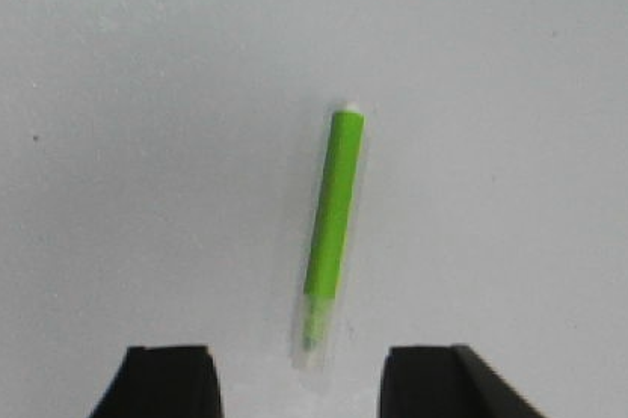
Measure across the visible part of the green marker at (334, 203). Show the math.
Real size ≈ 12.6 cm
Endpoints: (308, 364), (350, 108)
Size in pixels = √((350 − 308)² + (364 − 108)²) = 259 px
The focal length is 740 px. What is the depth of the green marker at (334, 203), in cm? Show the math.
Depth = focal length × real size / size in pixels = 740 × 12.6 / 259 = 36.0 cm
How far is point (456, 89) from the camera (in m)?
0.378
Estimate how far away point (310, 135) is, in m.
0.374
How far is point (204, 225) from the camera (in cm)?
36.7
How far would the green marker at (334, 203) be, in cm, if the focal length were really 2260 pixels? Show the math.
Depth = focal length × real size / size in pixels = 2260 × 12.6 / 259 = 109.9 cm
